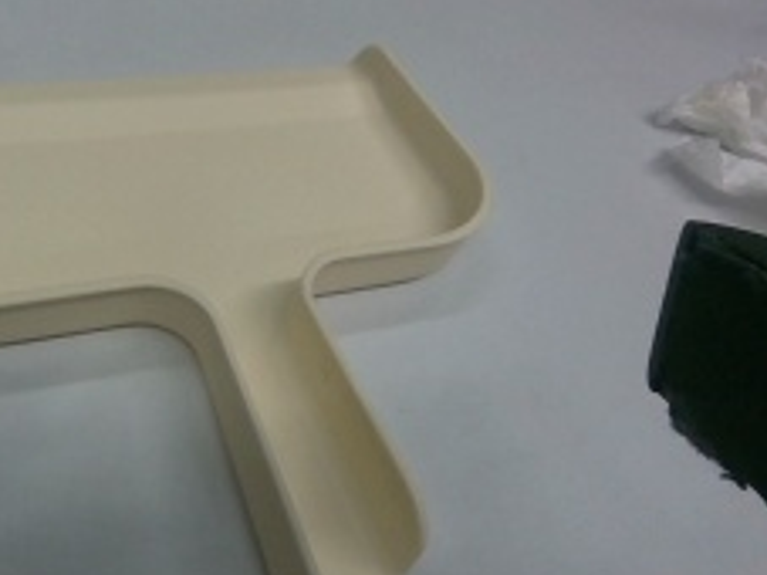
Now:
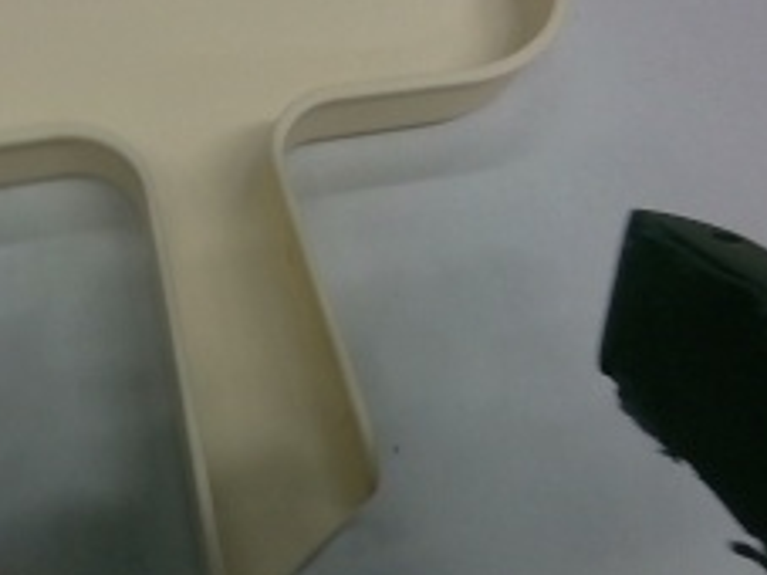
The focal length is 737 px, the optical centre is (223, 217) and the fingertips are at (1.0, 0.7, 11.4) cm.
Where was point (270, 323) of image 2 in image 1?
[315, 429]
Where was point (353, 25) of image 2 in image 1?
[337, 208]
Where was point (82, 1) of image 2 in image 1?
[130, 188]
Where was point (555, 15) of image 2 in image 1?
[485, 198]
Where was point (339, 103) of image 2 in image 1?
[343, 261]
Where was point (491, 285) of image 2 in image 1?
[473, 401]
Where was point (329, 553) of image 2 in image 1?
out of view
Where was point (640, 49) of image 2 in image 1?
[543, 227]
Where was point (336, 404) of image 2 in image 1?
[381, 480]
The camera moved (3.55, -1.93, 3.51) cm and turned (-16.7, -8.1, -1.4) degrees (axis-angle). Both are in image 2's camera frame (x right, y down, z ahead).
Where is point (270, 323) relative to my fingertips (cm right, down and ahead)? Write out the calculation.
Same point in image 1: (315, 429)
Lens distortion: small
Corrected for the turn = (315, 429) rotated by (16.7, 8.1, 1.4) degrees = (416, 214)
Disparity in x = 416 − 270 = 146 px
Pixels from centre = 416 − 223 = 193 px
Depth = (focal length × move right − pixels from centre × move ahead) / disparity = (737 × 3.55 − 193 × 3.51) / 146 = (2616.35 − 677.43) / 146 = 1938.92 / 146 = 13.3 cm
Right of the camera = (x − centre x) × depth / focal length = (270 − 223) × 13.3 / 737 = 0.8 cm
Down from the camera = (y − centre y) × depth / focal length = (323 − 217) × 13.3 / 737 = 1.9 cm
Offset = (right, down, depth) − fingertips = (0.8, 1.9, 13.3) − (1.0, 0.7, 11.4) = (-0.2, 1.2, 1.9) cm
Is that point where the fingertips would close? no
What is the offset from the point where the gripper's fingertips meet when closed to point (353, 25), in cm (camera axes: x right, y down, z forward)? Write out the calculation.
Same point in image 1: (337, 208)
Lens distortion: small
Corrected for the turn = (337, 208) rotated by (16.7, 8.1, 1.4) degrees = (459, -14)
Disparity in x = 459 − 353 = 106 px
Pixels from centre = 459 − 223 = 236 px
Depth = (focal length × move right − pixels from centre × move ahead) / disparity = (737 × 3.55 − 236 × 3.51) / 106 = (2616.35 − 828.36) / 106 = 1787.99 / 106 = 16.9 cm
Right of the camera = (x − centre x) × depth / focal length = (353 − 223) × 16.9 / 737 = 3.0 cm
Down from the camera = (y − centre y) × depth / focal length = (25 − 217) × 16.9 / 737 = -4.4 cm
Offset = (right, down, depth) − fingertips = (3.0, -4.4, 16.9) − (1.0, 0.7, 11.4) = (2.0, -5.1, 5.5) cm
Is that point where the fingertips would close? no
